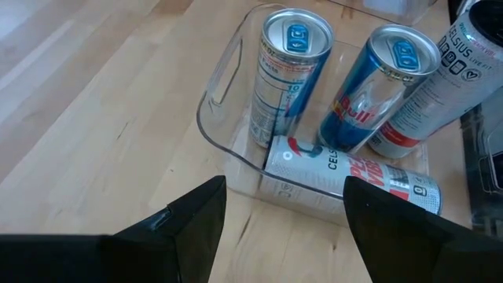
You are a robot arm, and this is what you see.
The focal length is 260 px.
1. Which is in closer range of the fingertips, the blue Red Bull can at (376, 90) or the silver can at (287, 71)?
silver can
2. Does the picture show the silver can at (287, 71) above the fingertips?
yes
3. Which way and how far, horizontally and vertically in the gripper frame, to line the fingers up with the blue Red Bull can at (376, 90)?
right by 88 mm / up by 26 mm
